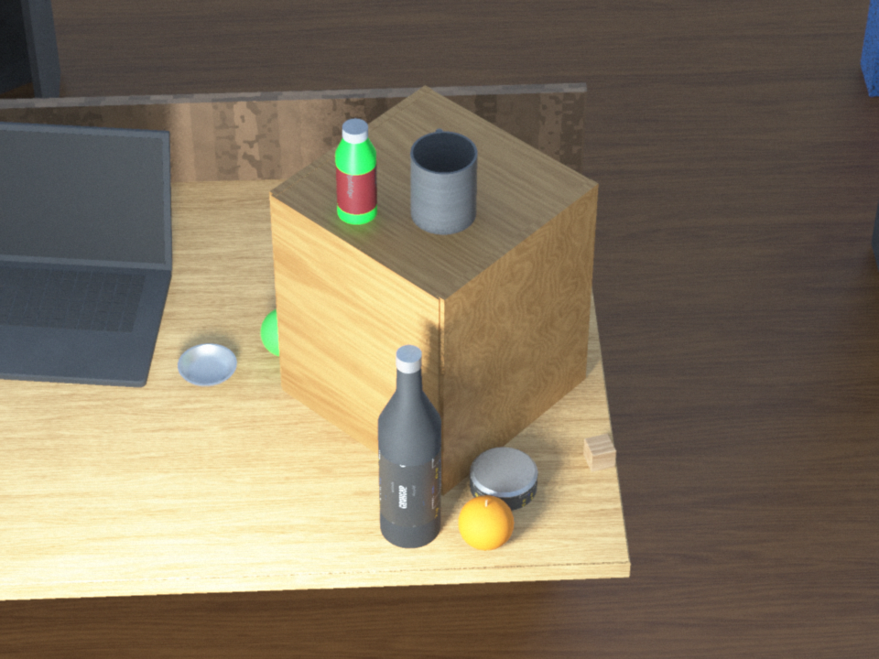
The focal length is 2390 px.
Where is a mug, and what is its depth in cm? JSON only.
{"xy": [443, 182], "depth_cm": 279.9}
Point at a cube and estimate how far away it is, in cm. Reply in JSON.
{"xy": [599, 452], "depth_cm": 302.1}
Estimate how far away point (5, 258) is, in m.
3.303
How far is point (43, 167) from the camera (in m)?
3.239
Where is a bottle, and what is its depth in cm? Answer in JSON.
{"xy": [409, 459], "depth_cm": 283.3}
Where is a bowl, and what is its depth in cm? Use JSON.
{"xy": [207, 364], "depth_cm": 317.0}
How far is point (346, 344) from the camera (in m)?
2.969
